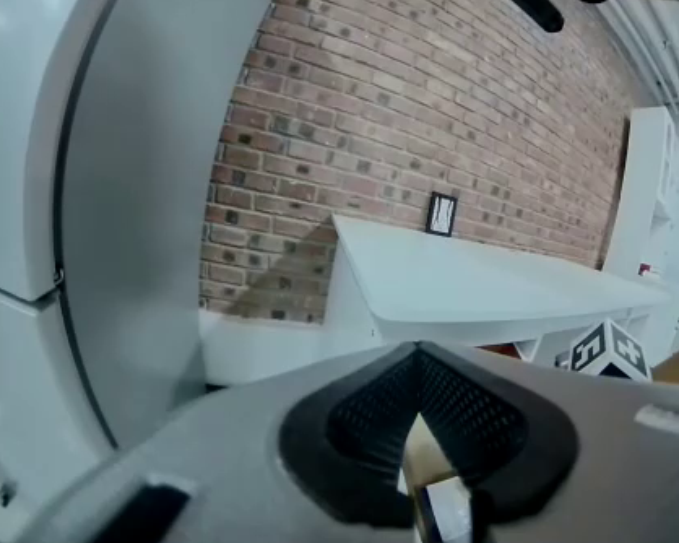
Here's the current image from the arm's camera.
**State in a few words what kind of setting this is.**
An indoor room

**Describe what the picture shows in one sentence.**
A wide-angle view past a dark gripper shows a white counter with a small black-framed item on it against a brick wall, with a tall pale cabinet or appliance on the left and a black-and-white marker cube on the right.

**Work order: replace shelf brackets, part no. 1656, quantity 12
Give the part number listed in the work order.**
Part no. 1656

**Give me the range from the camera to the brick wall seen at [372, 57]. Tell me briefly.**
The brick wall seen at [372, 57] sits about 60.1 cm away.

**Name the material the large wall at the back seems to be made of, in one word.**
Brick

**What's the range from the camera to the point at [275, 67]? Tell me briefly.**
59.6 cm, roughly.

